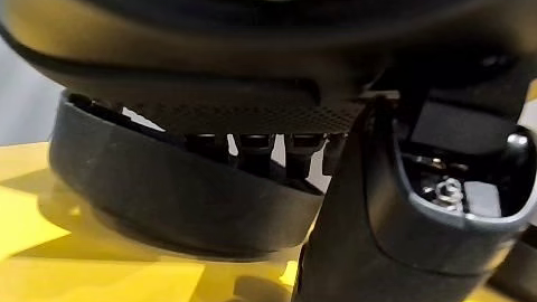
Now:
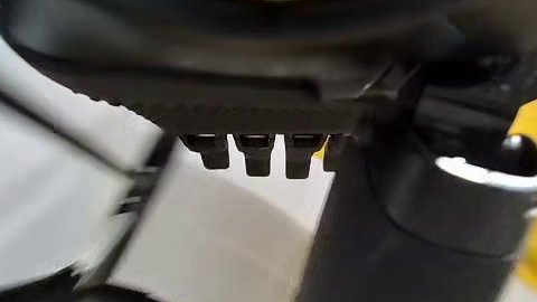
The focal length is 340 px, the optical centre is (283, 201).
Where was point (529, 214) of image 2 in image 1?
on the gripper
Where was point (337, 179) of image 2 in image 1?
on the gripper
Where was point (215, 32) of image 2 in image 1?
on the gripper
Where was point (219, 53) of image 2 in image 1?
on the gripper
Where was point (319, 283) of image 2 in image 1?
on the gripper
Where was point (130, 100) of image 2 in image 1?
on the gripper
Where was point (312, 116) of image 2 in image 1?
on the gripper
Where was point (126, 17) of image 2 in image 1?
on the gripper
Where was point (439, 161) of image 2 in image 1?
moved
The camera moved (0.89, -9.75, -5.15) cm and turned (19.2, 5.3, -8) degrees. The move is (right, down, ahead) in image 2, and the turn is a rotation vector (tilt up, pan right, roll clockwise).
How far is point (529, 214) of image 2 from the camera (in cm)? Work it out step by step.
In image 1: it moves with the camera, so can't triangulate
Depth by eye ≈ 5.0 cm
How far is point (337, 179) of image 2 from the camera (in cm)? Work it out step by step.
In image 1: it moves with the camera, so can't triangulate
Depth by eye ≈ 6.3 cm
